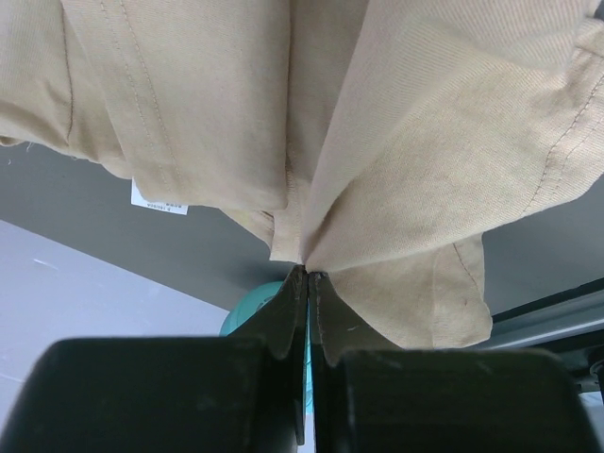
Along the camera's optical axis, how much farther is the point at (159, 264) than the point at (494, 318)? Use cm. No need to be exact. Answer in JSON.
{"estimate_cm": 6}
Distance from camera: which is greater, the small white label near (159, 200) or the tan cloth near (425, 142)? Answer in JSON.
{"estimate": "small white label"}
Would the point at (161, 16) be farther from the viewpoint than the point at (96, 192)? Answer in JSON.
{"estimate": false}
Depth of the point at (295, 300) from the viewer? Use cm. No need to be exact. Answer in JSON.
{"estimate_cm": 11}
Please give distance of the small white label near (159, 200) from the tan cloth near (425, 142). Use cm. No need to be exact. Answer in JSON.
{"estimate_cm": 13}
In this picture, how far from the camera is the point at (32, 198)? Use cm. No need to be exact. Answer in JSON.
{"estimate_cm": 28}
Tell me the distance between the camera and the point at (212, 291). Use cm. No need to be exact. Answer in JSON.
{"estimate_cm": 34}
